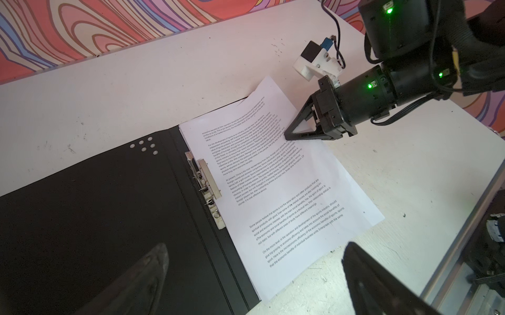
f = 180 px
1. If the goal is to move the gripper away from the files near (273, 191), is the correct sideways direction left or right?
left
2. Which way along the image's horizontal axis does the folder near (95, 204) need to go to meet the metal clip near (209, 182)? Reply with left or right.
right
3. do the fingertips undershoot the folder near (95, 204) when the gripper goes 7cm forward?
yep
